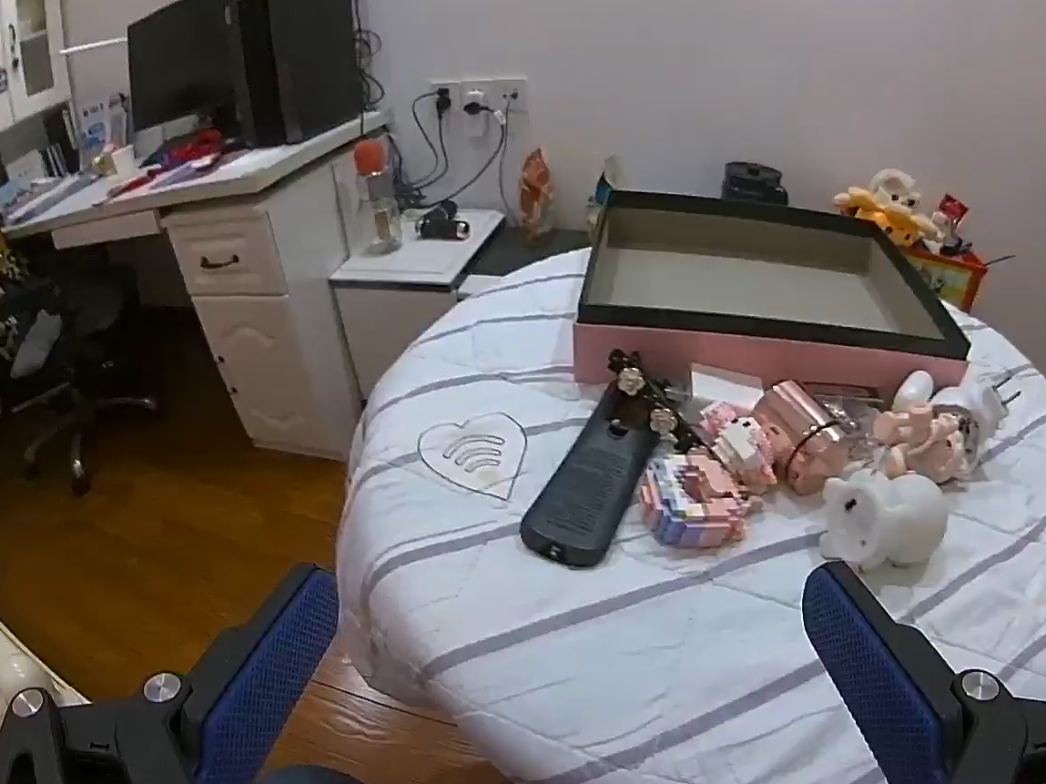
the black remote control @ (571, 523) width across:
4.3 centimetres.
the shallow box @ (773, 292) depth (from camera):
46.8 centimetres.
